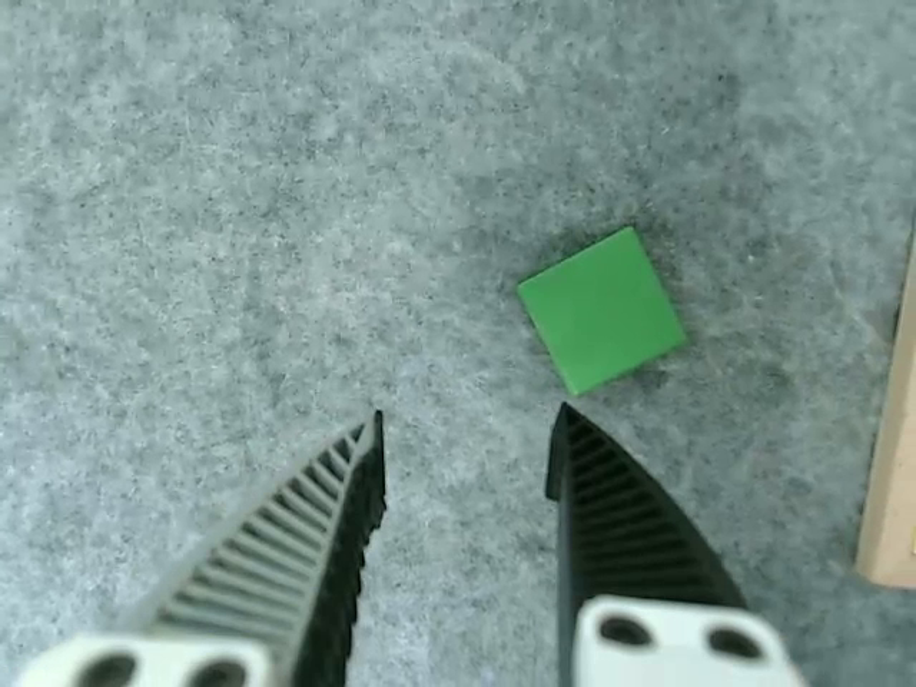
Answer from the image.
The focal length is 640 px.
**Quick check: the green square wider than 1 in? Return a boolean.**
True

